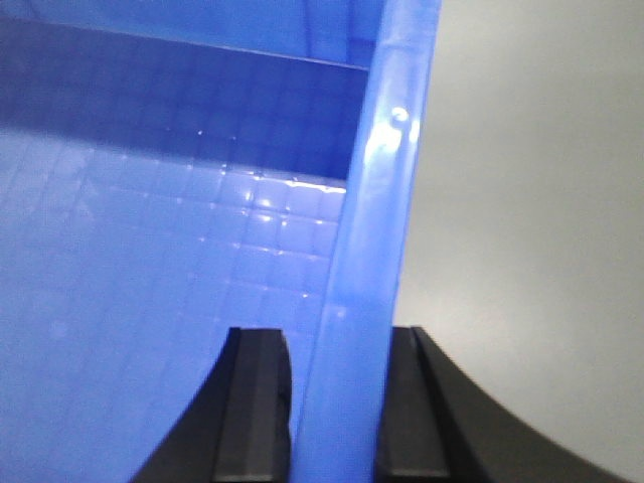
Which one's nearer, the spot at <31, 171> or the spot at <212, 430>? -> It looks like the spot at <212, 430> is nearer.
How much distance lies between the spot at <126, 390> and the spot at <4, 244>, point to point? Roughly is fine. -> About 4 inches apart.
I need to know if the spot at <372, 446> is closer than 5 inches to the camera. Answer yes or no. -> yes
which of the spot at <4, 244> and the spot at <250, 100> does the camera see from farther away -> The spot at <250, 100> is farther.
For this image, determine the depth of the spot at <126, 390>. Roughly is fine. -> 10 inches or so.
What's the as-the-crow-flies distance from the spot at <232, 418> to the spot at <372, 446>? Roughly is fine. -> Around 1 inch.
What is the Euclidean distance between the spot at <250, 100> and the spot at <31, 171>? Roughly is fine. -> Around 5 inches, point to point.
